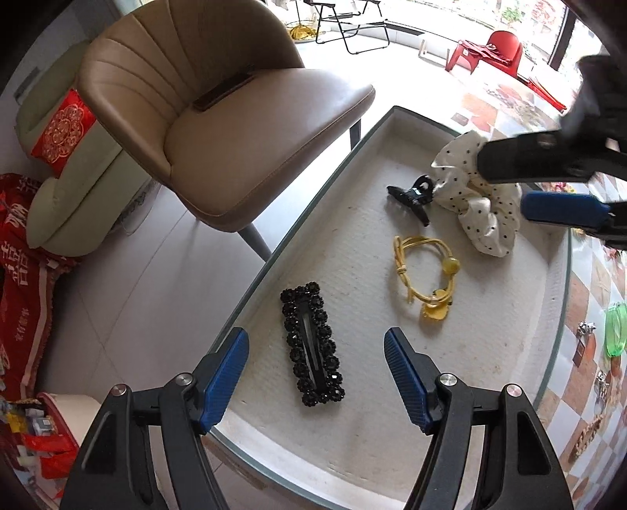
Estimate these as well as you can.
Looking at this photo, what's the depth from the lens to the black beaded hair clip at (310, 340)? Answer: 15.1 cm
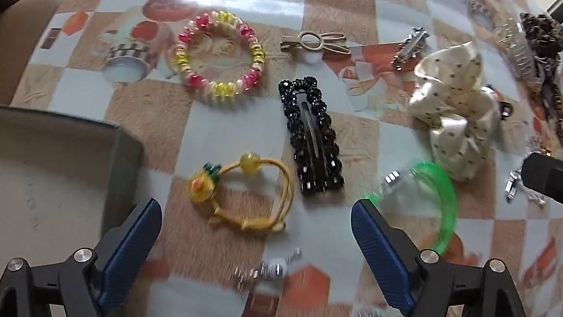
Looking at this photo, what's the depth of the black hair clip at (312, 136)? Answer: 16.8 cm
